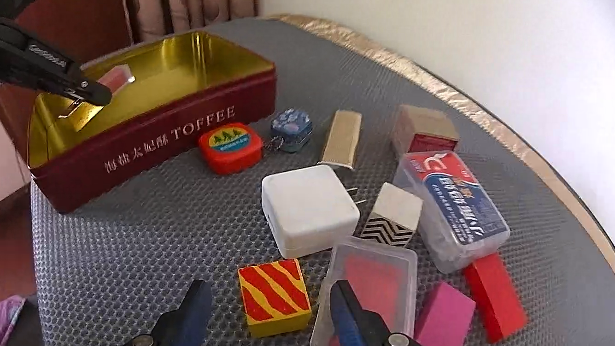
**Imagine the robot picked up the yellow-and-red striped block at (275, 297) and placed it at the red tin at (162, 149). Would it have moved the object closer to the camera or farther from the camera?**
farther

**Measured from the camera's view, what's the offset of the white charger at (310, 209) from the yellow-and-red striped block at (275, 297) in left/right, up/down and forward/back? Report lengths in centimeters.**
right 2.2cm / up 4.6cm / forward 3.5cm

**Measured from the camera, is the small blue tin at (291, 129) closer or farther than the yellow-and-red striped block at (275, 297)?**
farther

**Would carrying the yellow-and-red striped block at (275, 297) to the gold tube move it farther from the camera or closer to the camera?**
farther

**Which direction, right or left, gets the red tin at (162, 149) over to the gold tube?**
right

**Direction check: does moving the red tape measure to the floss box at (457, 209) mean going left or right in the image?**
right

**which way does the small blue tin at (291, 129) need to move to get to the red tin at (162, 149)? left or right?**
left

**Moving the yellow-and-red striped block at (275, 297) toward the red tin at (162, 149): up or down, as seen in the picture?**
up

